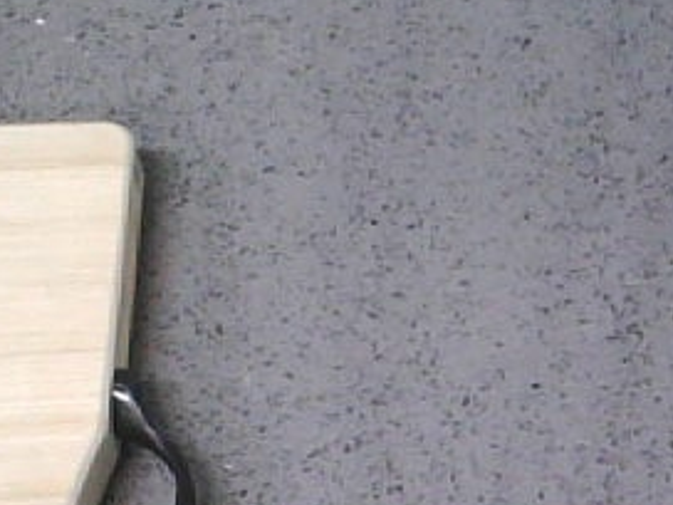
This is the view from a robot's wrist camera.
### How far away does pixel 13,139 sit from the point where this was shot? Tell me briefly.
Depth: 36 cm.

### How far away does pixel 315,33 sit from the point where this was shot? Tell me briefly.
Depth: 41 cm.

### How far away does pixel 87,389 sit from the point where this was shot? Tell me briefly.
Depth: 31 cm.

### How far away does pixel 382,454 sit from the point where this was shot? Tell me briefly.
Depth: 31 cm.

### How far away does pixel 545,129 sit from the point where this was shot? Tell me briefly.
Depth: 38 cm.

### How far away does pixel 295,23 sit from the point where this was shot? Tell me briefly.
Depth: 41 cm.

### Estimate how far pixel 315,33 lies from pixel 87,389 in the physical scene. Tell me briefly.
approx 15 cm

